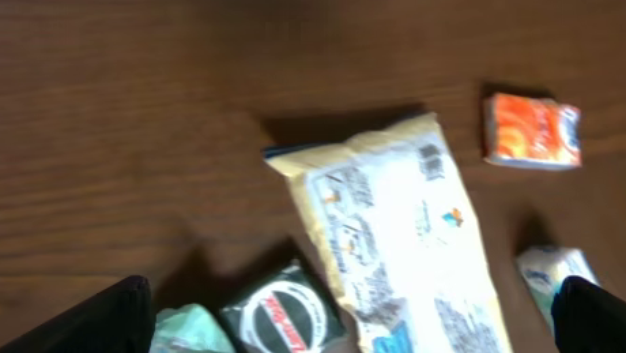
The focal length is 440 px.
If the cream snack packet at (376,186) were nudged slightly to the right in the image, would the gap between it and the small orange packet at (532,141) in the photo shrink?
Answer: yes
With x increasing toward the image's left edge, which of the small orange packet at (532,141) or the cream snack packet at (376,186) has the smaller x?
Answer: the small orange packet
